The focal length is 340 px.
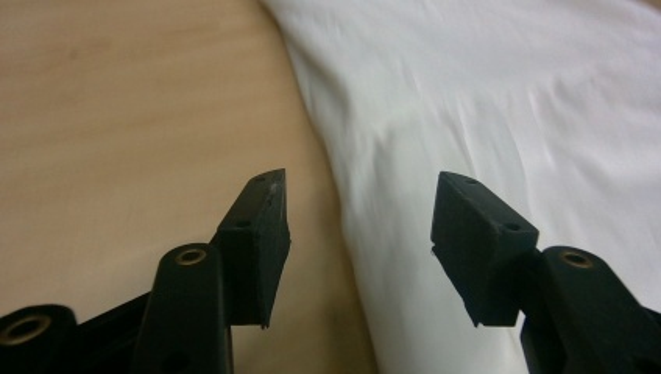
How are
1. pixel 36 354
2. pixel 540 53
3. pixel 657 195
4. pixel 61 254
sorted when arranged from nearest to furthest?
pixel 36 354 → pixel 61 254 → pixel 657 195 → pixel 540 53

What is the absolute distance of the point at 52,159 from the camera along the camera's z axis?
168 millimetres

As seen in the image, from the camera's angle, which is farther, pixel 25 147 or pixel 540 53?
pixel 540 53

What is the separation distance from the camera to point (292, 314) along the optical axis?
143 mm

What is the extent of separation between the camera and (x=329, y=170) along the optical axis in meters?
0.185

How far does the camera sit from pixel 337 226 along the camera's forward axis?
6.63 inches

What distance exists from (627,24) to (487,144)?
0.243m

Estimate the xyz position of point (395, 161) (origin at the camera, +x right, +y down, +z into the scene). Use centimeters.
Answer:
(3.9, -1.5, 19.7)

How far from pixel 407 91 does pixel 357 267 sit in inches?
5.16

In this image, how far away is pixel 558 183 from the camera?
0.633ft

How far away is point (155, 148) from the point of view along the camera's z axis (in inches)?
7.02

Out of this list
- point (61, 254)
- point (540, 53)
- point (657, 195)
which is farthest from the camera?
point (540, 53)

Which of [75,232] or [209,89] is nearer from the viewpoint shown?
[75,232]

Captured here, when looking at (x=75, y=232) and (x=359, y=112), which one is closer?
(x=75, y=232)

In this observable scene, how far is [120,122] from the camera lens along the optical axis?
186mm

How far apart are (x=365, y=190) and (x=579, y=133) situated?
0.152m

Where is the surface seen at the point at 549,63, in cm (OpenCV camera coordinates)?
(16.9, -9.4, 25.6)

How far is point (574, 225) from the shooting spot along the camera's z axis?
0.179 metres

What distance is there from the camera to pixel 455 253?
0.301ft

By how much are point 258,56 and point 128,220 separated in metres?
0.136

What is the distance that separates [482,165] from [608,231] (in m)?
0.072

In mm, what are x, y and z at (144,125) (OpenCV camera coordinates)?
(-102, -34, 186)

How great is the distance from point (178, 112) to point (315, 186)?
0.091 metres
